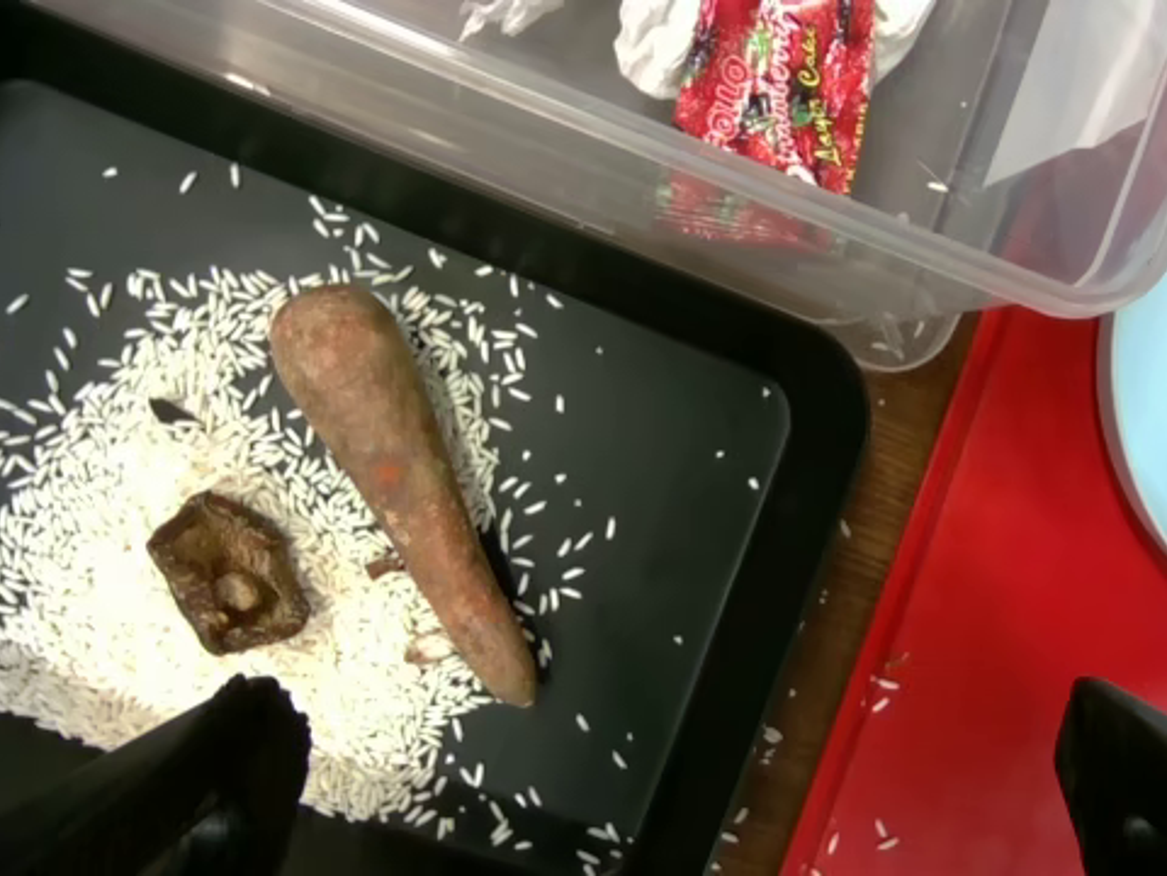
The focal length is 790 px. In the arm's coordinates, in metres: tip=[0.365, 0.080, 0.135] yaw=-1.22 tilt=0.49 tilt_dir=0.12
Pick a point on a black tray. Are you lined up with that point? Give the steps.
Black tray: at (706, 463)
Where the gripper would land: (620, 561)
Gap right in the picture ≈ 0.026 m
Gap up in the picture ≈ 0.030 m
Picture right, in the arm's axes = (cos(yaw), sin(yaw)) = (cos(-1.22), sin(-1.22)) = (0.344, -0.939)
Picture up, in the arm's axes = (-sin(yaw), cos(yaw)) = (0.939, 0.344)
Move = gap right × picture right + gap up × picture up = 0.026 × (0.344, -0.939) + 0.030 × (0.939, 0.344) = (0.037, -0.014) m
Target = tip + move = (0.365, 0.080) + (0.037, -0.014) = (0.402, 0.066) m
Length of the move = √(0.037² + (-0.014)²) = 0.040 m
Lined up (within 0.02 m)? 0.040 ≥ 0.02, so no
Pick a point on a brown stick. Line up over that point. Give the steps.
Brown stick: at (402, 487)
Where the gripper would land: (620, 561)
Gap right in the picture ≈ -0.058 m
Gap up in the picture ≈ 0.023 m
Picture right, in the arm's axes = (cos(yaw), sin(yaw)) = (cos(-1.22), sin(-1.22)) = (0.344, -0.939)
Picture up, in the arm's axes = (-sin(yaw), cos(yaw)) = (0.939, 0.344)
Move = gap right × picture right + gap up × picture up = -0.058 × (0.344, -0.939) + 0.023 × (0.939, 0.344) = (0.002, 0.062) m
Target = tip + move = (0.365, 0.080) + (0.002, 0.062) = (0.367, 0.142) m
Length of the move = √(0.002² + 0.062²) = 0.062 m
Already lined up (within 0.02 m)? 0.062 ≥ 0.02, so no
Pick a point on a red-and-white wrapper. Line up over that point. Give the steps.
Red-and-white wrapper: at (781, 88)
Where the gripper would land: (620, 561)
Gap right in the picture ≈ 0.041 m
Gap up in the picture ≈ 0.133 m
Picture right, in the arm's axes = (cos(yaw), sin(yaw)) = (cos(-1.22), sin(-1.22)) = (0.344, -0.939)
Picture up, in the arm's axes = (-sin(yaw), cos(yaw)) = (0.939, 0.344)
Move = gap right × picture right + gap up × picture up = 0.041 × (0.344, -0.939) + 0.133 × (0.939, 0.344) = (0.139, 0.007) m
Target = tip + move = (0.365, 0.080) + (0.139, 0.007) = (0.504, 0.087) m
Length of the move = √(0.139² + 0.007²) = 0.139 m
Already lined up (within 0.02 m)? 0.139 ≥ 0.02, so no
